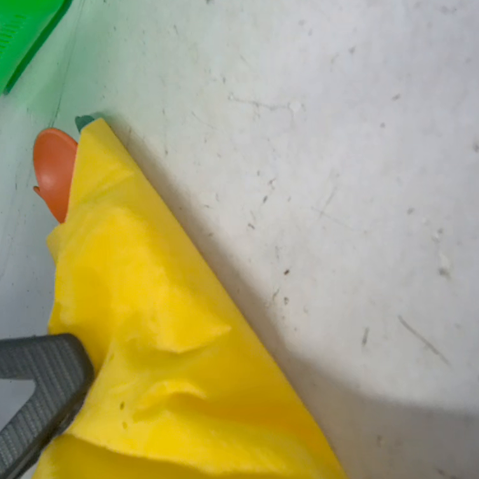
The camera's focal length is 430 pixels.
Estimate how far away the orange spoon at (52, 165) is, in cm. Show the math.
True size: about 2.9 cm
Opposite edges: (46, 205), (58, 129)
Size in the image = sqrt((58 - 46)^2 + (205 - 129)^2) = 77 px
Depth = focal length * true size / size in the image = 430 * 2.9 / 77 = 16.2 cm
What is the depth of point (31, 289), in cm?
27.0
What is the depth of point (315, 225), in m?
0.099
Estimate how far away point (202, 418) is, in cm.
9.7
